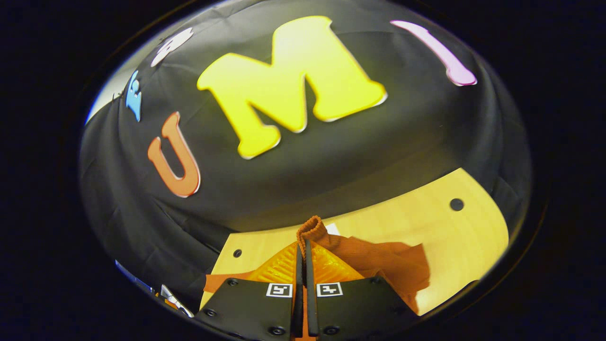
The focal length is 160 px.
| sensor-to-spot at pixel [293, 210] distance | 48.2 cm |
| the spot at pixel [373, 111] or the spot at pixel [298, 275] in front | The spot at pixel [298, 275] |
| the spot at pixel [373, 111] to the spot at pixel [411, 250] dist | 38.7 cm |
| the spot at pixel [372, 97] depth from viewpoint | 25.2 cm |
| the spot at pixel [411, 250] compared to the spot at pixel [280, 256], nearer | The spot at pixel [280, 256] |
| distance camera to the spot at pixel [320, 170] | 36.8 cm |
